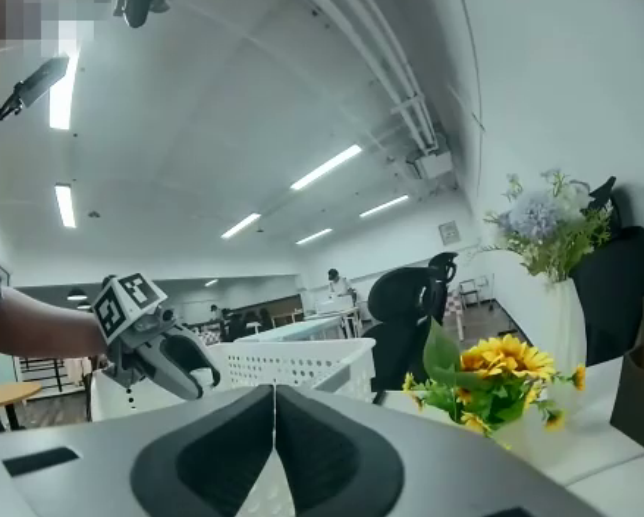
<question>Of the two, the point at x=106, y=212 and the point at x=426, y=187, which one is farther back?</question>
<answer>point at x=426, y=187</answer>
<question>The point at x=112, y=269 is less than 5.5 feet from camera, true?</question>
<answer>No</answer>
<question>From this vantage point, how far off is the point at x=393, y=141? Use feet. Round it. Number only.</question>
<answer>13</answer>
<question>Verify: the point at x=292, y=157 has smaller depth from the camera than the point at x=99, y=107.</question>
<answer>No</answer>
<question>Estimate depth: the point at x=200, y=90. Use feet. Round it. Number only.</question>
<answer>7</answer>
<question>In the actual world, the point at x=112, y=269 is how far from the point at x=426, y=187? Use feet. Round it. Number only.</question>
<answer>25</answer>
<question>Find the real distance, not the image one, between the point at x=106, y=212 and the point at x=99, y=107. Use feet. Round it. Number only.</question>
<answer>9</answer>
